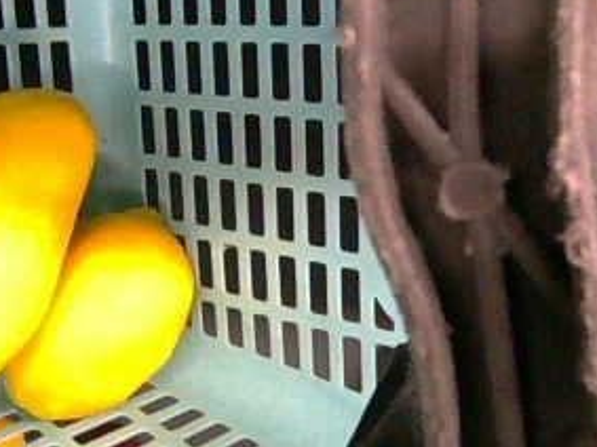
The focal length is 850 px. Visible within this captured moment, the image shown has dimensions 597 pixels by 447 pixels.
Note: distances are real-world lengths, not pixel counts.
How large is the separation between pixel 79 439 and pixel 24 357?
3.8cm

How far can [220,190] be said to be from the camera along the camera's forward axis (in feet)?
1.03

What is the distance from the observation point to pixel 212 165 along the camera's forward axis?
1.029 feet

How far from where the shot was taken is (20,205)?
25.7 centimetres

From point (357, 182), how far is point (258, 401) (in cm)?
25.1

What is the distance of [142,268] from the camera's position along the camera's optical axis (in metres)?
0.30

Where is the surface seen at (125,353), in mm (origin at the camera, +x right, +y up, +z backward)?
(-60, -45, -302)

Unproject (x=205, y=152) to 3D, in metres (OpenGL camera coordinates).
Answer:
(-0.034, 0.026, -0.315)

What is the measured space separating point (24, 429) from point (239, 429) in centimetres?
7.6

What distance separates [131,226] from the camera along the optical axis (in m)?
0.31

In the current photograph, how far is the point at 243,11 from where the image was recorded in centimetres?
28.4

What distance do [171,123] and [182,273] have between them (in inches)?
2.25

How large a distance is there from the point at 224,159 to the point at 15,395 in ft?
0.36

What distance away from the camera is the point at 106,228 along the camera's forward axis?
30.6 cm

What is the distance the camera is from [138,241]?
0.31 meters

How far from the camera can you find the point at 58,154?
0.895ft

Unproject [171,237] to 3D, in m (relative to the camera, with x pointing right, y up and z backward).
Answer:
(-0.046, -0.005, -0.319)

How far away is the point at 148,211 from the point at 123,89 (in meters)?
0.05
